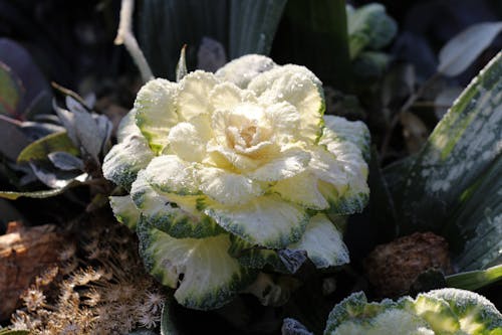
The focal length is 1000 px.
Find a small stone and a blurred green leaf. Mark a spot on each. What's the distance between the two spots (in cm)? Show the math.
Small stone: at (406, 263), depth ~ 57.5 cm
Blurred green leaf: at (47, 148), depth ~ 62.5 cm
Gap across the image ~ 22.6 cm
Depth gap = 62.5 - 57.5 = 5.0 cm
Total distance = sqrt(gap across the image**2 + depth gap**2) = sqrt(22.6**2 + 5.0**2) = 23.1 cm
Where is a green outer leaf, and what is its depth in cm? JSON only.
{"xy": [194, 266], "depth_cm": 52.9}
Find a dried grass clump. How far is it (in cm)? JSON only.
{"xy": [93, 289], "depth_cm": 57.1}
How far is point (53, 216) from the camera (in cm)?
64.9
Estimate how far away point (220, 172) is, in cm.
51.2
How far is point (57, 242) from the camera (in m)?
0.609
